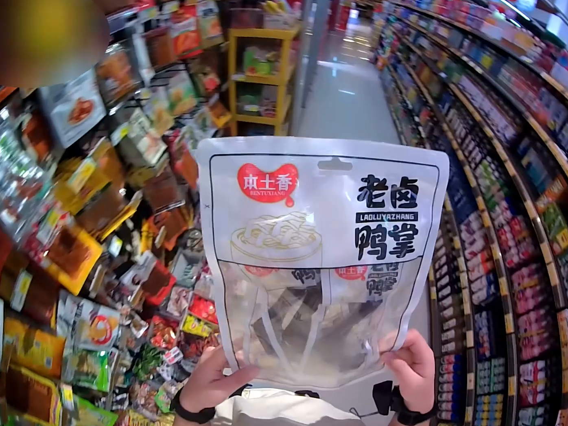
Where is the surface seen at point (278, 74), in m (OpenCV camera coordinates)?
(-0.043, -0.790, 1.274)

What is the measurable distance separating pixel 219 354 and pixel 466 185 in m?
1.692

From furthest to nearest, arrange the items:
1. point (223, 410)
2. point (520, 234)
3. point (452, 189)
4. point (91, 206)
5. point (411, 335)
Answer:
point (452, 189) > point (520, 234) > point (91, 206) > point (223, 410) > point (411, 335)

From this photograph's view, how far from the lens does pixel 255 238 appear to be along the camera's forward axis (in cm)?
17.5

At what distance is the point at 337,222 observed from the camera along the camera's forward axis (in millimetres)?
175

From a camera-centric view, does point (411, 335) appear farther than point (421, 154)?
Yes

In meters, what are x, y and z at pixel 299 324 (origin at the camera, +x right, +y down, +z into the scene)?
(0.012, 0.098, 0.205)

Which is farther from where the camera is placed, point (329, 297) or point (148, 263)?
point (148, 263)

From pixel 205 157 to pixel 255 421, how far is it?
0.370 meters

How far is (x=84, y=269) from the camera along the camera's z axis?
0.559 metres

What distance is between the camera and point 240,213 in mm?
173

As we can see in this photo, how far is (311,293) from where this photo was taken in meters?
0.198

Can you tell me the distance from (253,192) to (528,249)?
48.20 inches

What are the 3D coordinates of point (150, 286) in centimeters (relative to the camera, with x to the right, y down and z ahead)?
(-61.0, 32.5, 97.8)

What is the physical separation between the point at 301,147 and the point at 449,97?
2.112 meters

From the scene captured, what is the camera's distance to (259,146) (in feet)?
0.541

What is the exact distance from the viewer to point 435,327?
1.262m

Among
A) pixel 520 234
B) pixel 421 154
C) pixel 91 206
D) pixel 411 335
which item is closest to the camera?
pixel 421 154

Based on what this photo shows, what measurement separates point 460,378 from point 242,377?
137.1cm

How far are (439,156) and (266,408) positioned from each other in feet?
1.510

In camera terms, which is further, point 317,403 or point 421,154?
point 317,403

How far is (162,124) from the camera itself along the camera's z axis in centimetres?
91.1

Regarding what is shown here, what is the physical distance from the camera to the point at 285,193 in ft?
0.559
